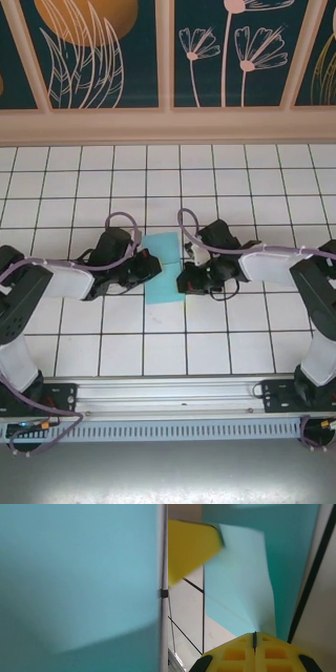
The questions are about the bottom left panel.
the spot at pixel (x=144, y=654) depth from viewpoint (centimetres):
13.4
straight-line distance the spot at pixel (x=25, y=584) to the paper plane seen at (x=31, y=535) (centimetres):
1.4
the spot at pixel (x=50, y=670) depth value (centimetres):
9.9
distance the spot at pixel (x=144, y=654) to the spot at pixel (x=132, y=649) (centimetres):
0.9
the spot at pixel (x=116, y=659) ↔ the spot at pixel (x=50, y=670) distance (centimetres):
3.3
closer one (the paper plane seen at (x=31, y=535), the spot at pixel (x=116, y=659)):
paper plane seen at (x=31, y=535)
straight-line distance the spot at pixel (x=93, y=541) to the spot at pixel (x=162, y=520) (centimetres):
4.7
